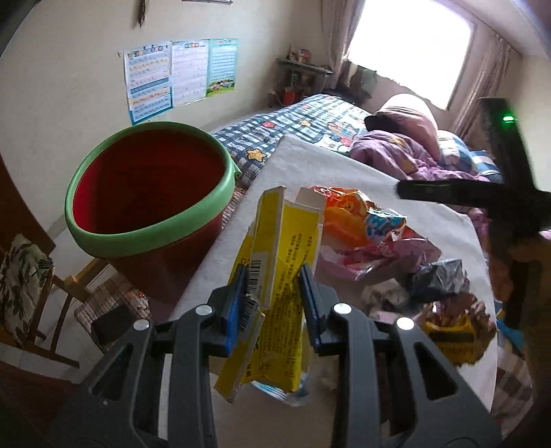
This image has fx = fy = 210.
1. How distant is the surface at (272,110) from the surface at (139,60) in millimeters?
1953 mm
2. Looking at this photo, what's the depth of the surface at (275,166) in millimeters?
348 mm
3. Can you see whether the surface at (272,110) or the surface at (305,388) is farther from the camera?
the surface at (272,110)
